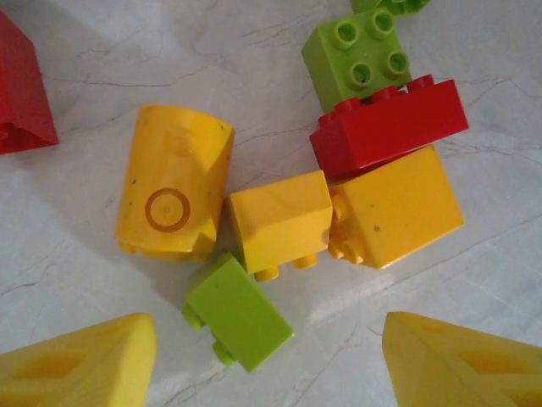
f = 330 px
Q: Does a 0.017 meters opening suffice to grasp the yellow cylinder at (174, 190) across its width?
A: no
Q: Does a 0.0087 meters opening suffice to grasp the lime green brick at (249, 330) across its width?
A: no
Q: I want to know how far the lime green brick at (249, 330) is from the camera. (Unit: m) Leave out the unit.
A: 0.102
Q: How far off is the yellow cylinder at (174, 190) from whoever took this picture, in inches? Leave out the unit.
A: 3.9
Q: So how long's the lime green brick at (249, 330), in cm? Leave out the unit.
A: 3.1
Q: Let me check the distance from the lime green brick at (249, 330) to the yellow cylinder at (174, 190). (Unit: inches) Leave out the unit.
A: 1.9
